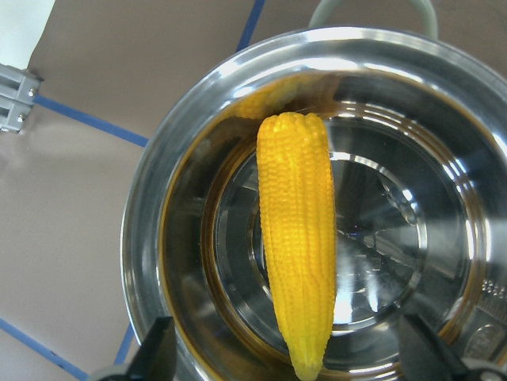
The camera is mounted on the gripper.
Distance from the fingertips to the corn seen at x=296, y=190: 3.8 inches.
